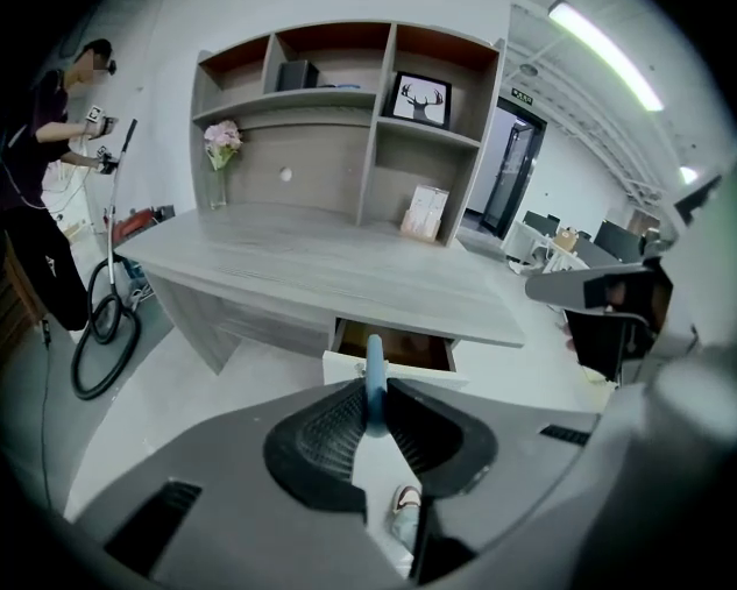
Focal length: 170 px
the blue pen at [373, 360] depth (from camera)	12.6 centimeters.
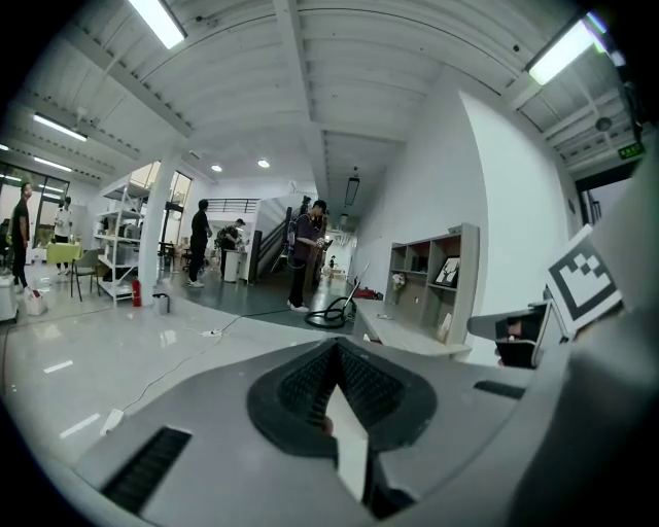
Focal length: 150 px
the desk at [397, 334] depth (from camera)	74.6 centimeters.
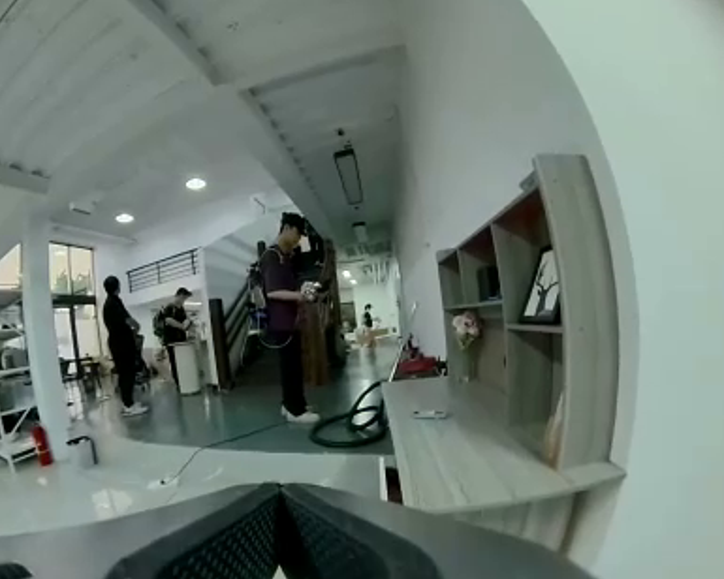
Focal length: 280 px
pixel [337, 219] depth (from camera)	480.7 centimeters.
